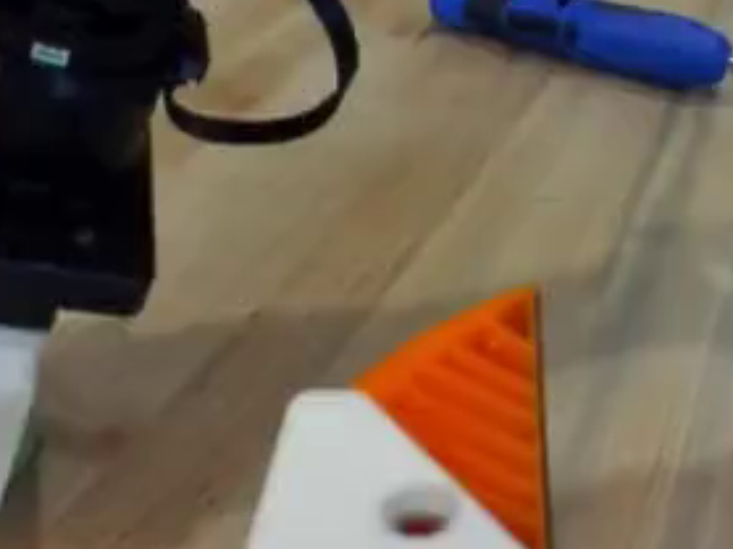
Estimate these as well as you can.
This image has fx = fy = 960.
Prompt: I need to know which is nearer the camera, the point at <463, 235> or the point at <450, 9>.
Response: The point at <463, 235>.

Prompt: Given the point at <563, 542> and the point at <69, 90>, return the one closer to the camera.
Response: The point at <69, 90>.

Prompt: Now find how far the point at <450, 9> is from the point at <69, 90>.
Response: Around 45.4cm.

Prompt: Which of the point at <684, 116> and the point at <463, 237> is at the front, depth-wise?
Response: The point at <463, 237>.

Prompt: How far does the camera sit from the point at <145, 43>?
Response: Around 23.4cm.

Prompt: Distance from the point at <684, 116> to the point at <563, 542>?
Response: Around 35.1cm.

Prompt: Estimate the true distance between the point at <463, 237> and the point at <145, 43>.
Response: Around 26.4cm.

